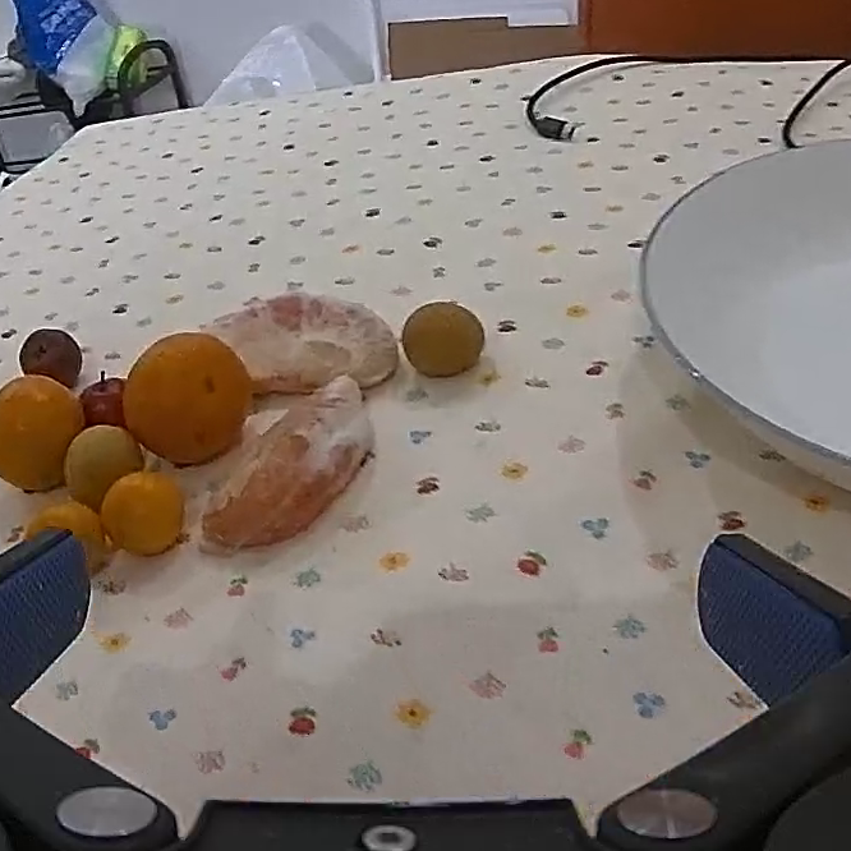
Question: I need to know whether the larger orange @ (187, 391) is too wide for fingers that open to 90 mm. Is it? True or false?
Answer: false

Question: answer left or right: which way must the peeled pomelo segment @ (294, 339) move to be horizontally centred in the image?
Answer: right

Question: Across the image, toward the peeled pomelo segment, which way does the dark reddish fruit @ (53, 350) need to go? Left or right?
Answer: right

